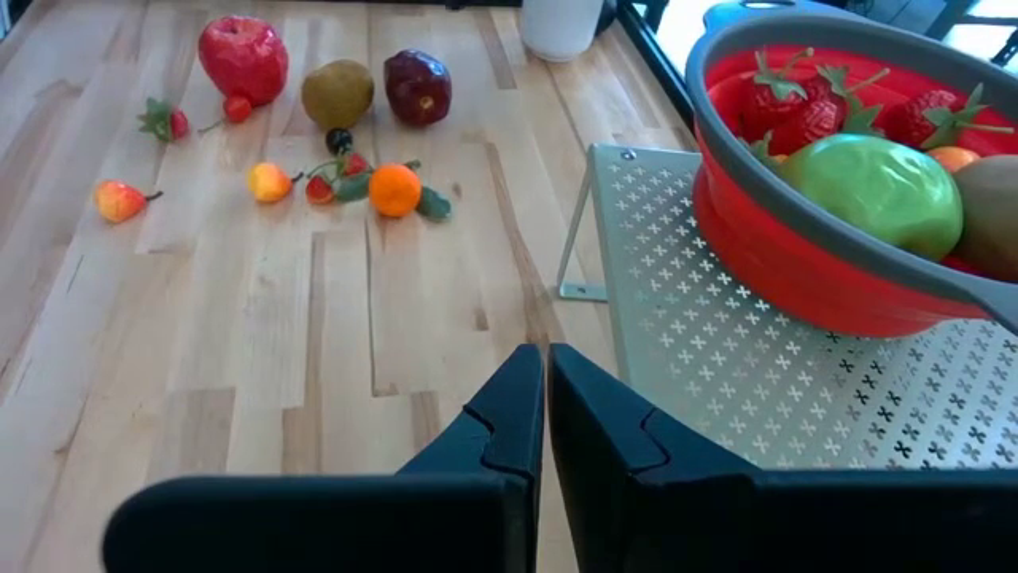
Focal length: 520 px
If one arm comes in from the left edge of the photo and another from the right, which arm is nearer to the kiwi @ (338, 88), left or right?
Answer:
Left
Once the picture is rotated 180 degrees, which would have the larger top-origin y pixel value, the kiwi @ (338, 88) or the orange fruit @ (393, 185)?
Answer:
The kiwi
